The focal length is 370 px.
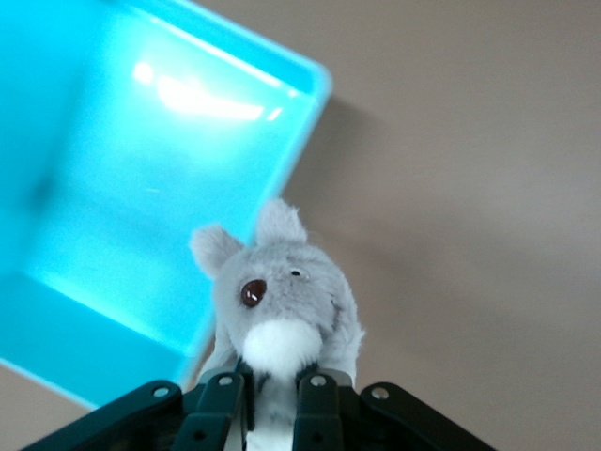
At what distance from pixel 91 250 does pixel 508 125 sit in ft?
1.396

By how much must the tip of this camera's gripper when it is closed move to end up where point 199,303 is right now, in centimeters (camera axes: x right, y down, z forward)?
(-9.9, 1.5, 21.9)

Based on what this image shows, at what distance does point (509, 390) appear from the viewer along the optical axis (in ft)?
1.233

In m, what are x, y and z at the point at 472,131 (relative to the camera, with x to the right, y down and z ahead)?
(0.152, -0.088, 0.324)

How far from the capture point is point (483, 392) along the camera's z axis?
37.9 cm

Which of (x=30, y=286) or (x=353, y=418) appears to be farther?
(x=30, y=286)

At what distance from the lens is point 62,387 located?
0.306m

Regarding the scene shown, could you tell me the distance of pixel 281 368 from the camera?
12.2cm

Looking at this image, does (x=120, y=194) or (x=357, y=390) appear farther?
(x=357, y=390)

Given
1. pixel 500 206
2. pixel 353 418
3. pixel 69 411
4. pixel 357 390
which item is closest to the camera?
pixel 353 418

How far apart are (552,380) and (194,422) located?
1.344 ft

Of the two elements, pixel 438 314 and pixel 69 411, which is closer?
pixel 438 314

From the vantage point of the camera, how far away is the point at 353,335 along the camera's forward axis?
0.138 metres

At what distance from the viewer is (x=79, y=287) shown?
0.391 metres

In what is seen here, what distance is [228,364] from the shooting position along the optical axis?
13.3cm

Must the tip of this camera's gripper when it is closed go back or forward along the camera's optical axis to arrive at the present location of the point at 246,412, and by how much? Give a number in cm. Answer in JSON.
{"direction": "back", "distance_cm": 3.8}

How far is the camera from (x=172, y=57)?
332 millimetres

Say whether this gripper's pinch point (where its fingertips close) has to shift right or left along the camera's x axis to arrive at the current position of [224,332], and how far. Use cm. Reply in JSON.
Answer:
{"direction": "left", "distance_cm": 2.1}

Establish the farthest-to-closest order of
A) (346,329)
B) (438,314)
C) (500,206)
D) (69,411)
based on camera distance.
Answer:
(69,411) > (438,314) > (500,206) > (346,329)

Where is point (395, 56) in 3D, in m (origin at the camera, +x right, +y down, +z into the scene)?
(0.081, -0.151, 0.316)

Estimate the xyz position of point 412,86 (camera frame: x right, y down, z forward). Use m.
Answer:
(0.097, -0.126, 0.320)

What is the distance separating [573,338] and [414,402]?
34.8cm

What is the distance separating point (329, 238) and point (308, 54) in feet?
0.552

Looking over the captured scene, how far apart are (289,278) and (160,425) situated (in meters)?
0.064

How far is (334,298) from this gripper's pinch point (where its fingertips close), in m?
0.049

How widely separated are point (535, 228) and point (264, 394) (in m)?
0.320

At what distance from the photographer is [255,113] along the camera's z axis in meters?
0.336
